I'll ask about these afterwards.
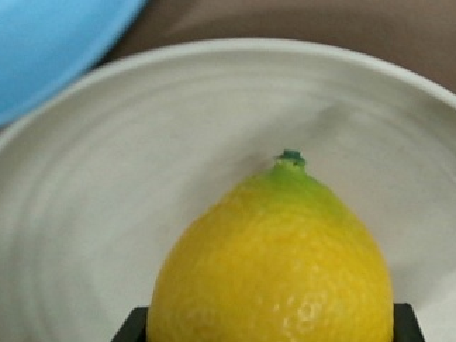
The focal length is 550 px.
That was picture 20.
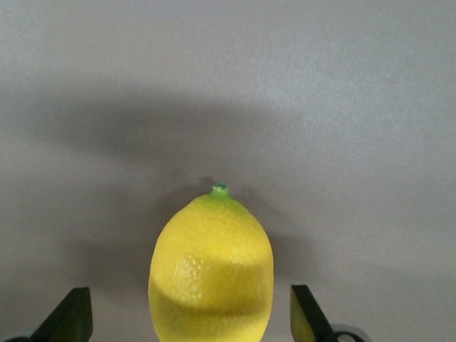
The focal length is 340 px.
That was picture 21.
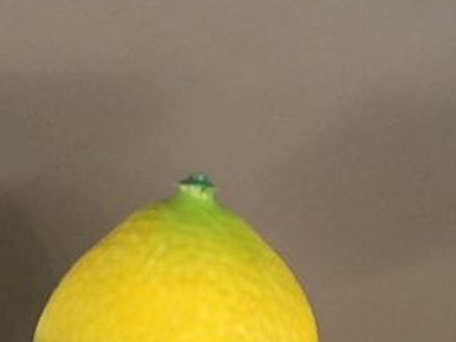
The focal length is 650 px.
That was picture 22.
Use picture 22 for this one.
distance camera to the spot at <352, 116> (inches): 11.0
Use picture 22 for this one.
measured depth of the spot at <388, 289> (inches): 12.0
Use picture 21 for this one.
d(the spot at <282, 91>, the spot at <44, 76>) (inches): 4.8
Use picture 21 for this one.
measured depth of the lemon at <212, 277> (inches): 5.3
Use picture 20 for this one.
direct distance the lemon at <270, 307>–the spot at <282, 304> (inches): 0.1
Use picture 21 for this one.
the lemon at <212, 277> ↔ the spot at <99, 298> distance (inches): 3.7
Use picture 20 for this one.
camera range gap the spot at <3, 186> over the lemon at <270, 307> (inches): 2.0
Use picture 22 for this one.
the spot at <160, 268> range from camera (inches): 5.3
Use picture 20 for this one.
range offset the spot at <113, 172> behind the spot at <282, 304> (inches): 2.0
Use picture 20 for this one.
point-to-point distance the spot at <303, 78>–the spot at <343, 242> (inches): 1.9
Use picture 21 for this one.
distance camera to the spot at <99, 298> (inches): 7.5
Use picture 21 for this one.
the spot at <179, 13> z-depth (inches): 6.4
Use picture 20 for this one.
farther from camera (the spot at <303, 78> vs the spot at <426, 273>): spot at <426, 273>
